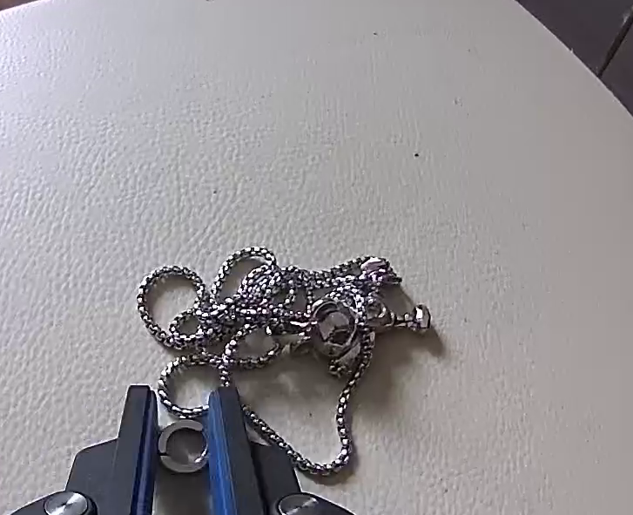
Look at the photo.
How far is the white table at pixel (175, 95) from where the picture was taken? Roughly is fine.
18 cm
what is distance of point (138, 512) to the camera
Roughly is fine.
8 cm
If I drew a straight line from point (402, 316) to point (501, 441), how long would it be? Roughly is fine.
5 cm
